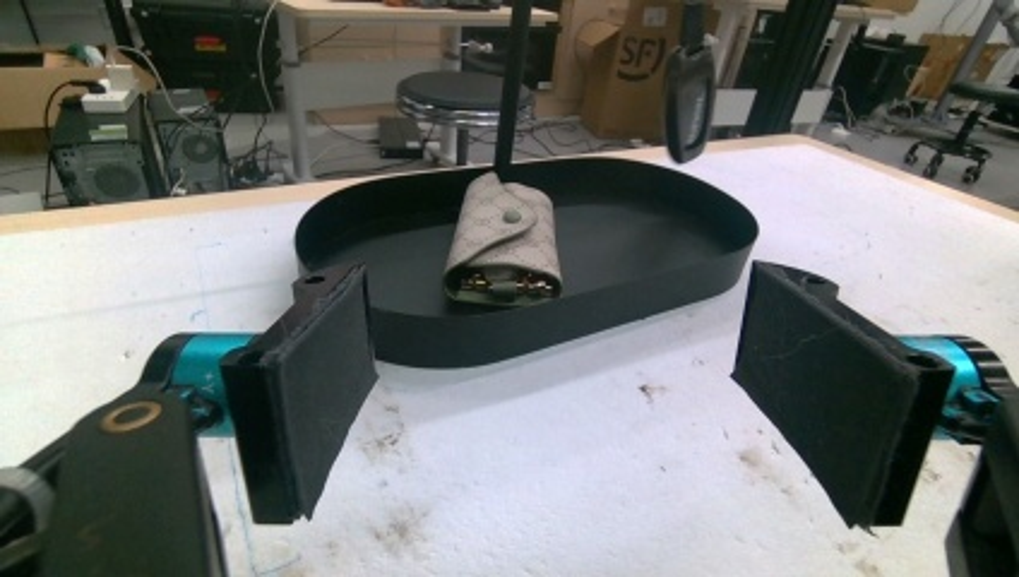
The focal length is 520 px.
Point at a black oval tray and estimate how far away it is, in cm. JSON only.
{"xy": [657, 234], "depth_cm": 37.8}
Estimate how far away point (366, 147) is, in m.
2.211
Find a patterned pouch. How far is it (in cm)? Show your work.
Position in the image: (503, 258)
Endpoints: (454, 235), (554, 246)
Size in the image = √((554 − 454)² + (246 − 235)²) = 101 px
Physical size ≈ 5.6 cm
Depth = focal length × physical size ÷ size in the image = 520 × 5.6 ÷ 101 = 28.8 cm
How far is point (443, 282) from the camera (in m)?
0.297
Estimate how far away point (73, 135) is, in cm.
112.9
